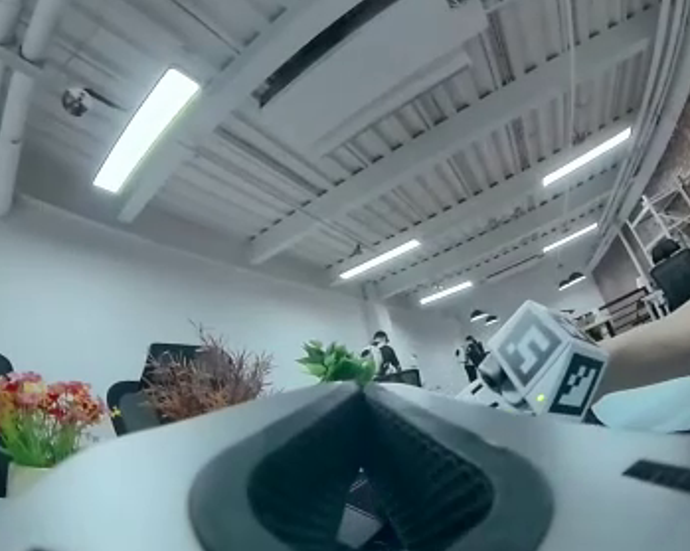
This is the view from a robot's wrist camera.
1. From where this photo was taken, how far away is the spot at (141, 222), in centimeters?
296.3 cm
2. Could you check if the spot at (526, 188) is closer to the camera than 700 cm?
yes
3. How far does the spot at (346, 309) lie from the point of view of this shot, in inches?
225.5 in
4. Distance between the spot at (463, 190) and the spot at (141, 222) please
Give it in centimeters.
436.4 cm
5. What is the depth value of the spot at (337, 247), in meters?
5.012 m
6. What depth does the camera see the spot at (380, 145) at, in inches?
118.9 in
